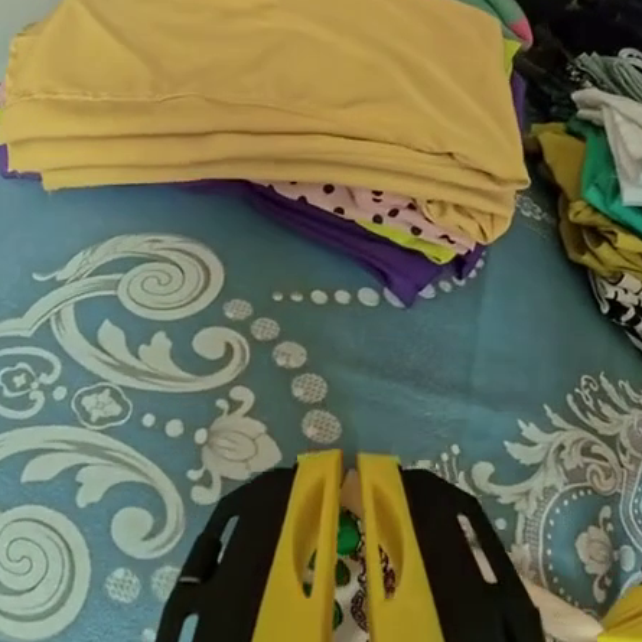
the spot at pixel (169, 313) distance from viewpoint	0.297 meters.
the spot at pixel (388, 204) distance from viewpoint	0.316 meters.
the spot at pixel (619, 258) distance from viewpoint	0.379 meters.
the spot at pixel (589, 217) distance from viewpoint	0.409 meters.
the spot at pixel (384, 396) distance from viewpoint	0.288 meters.
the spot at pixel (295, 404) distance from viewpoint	0.270 meters.
